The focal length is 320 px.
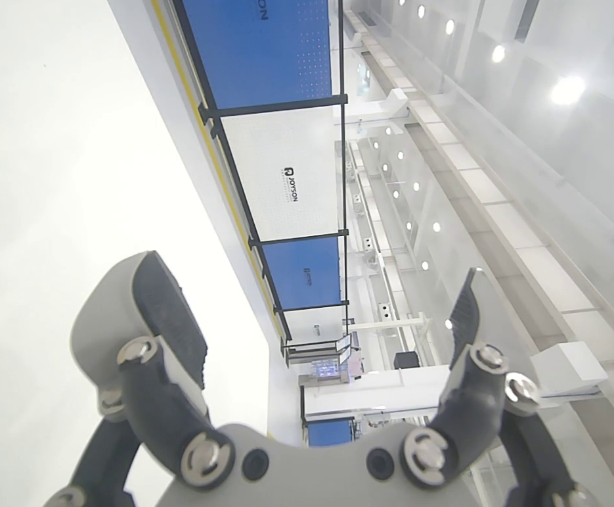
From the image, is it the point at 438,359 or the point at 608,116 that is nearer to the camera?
the point at 608,116

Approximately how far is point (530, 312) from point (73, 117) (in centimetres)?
425.7

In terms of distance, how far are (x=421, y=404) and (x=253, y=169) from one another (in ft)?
12.827

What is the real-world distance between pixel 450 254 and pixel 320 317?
2830 millimetres

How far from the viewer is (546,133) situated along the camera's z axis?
3.340 meters

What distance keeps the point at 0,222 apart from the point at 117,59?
0.251 meters

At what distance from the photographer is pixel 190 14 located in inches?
75.46

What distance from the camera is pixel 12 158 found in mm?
217

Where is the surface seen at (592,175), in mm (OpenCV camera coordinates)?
(2907, -803, 2852)

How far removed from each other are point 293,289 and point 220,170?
1431 mm

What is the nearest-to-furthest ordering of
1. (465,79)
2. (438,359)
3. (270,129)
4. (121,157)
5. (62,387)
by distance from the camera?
(62,387)
(121,157)
(270,129)
(465,79)
(438,359)

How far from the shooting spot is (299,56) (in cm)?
203.0

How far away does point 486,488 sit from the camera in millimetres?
3947

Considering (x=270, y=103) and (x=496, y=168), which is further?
(x=496, y=168)

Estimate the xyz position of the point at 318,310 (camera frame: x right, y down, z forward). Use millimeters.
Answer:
(147, 686, 3525)

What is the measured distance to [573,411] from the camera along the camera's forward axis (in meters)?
2.770

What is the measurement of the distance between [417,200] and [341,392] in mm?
4078

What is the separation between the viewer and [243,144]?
7.330ft

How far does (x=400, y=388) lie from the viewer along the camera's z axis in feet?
14.131

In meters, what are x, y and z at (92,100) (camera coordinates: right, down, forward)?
(-0.215, -0.154, 0.304)

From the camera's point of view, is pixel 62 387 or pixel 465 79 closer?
pixel 62 387

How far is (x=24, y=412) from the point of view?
8.13 inches

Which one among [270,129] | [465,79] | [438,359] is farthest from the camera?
[438,359]
